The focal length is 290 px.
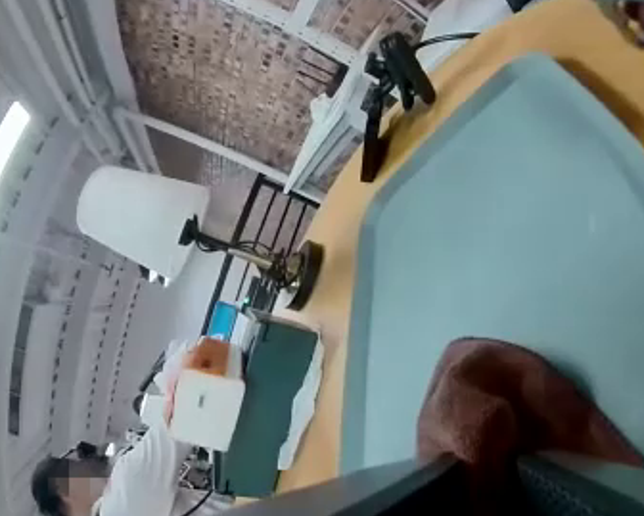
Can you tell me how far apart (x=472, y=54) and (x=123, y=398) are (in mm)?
5371

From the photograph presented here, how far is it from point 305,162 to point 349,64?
0.562 metres

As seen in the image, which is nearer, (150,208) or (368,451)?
(368,451)

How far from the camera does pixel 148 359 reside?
4.032m

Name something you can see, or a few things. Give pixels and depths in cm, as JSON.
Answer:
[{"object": "cloth", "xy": [499, 401], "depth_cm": 8.8}, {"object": "tray", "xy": [566, 229], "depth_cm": 11.6}]

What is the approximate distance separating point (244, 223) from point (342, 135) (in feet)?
6.999

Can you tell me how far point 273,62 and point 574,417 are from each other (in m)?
2.226

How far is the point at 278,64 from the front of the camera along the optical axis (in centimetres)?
180.1

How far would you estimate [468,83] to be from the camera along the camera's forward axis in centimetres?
27.1

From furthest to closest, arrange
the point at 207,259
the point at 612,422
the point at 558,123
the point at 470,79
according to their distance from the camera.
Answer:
the point at 207,259 → the point at 470,79 → the point at 558,123 → the point at 612,422

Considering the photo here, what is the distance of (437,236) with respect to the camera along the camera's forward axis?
21.7cm

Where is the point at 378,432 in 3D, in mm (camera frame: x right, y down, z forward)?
(39, 129, 187)

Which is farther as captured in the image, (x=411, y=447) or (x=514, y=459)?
(x=411, y=447)

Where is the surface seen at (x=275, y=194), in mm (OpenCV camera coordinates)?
(-514, -690, 3230)

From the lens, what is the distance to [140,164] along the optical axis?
3583 millimetres

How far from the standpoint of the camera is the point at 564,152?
133 millimetres

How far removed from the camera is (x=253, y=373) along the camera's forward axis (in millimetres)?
331

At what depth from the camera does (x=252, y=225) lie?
3286mm
